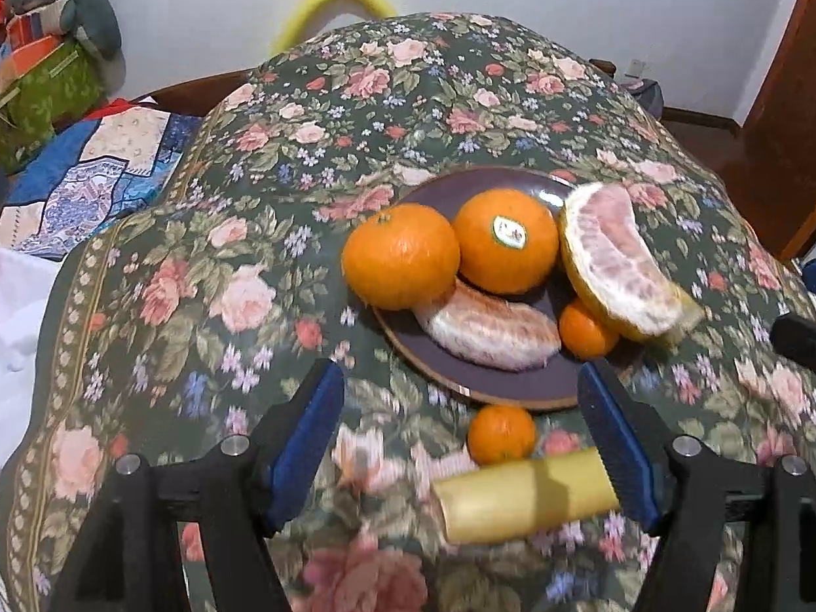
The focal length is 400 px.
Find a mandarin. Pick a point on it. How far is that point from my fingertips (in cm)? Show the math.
Where the fingertips would meet: at (461, 365), depth ~ 13.1 cm
Mandarin: at (401, 256), depth ~ 19.5 cm
Ahead = object depth - fingertip depth = 19.5 - 13.1 = 6.4 cm
Right of the fingertips ~ -2.9 cm
Down from the fingertips ~ -3.7 cm
Total distance = sqrt(ahead**2 + right**2 + down**2) = sqrt(6.4**2 + (-2.9)**2 + (-3.7)**2) = 7.9 cm
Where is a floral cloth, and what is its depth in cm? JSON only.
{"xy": [186, 318], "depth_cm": 20.3}
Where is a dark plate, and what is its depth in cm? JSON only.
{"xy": [551, 386], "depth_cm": 21.2}
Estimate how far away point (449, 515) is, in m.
0.14
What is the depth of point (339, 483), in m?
0.17
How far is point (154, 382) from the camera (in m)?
0.18
